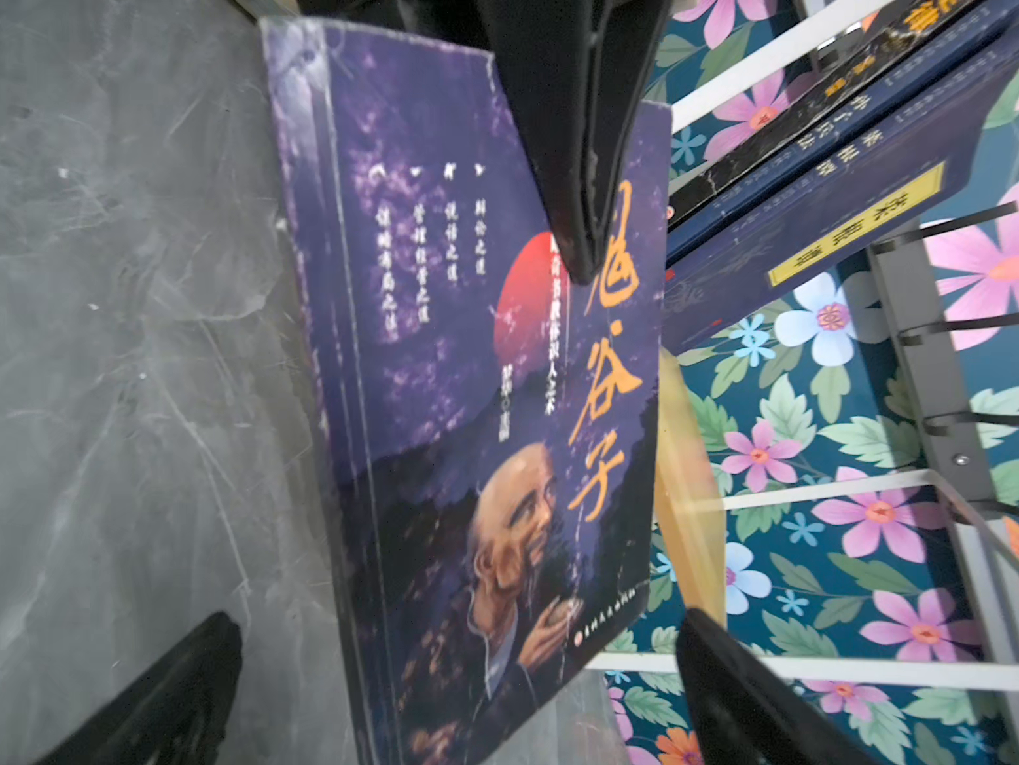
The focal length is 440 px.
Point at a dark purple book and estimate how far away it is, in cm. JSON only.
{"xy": [483, 369], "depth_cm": 11.1}
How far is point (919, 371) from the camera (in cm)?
37.9
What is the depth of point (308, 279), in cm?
7.5
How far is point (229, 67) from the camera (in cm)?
33.2
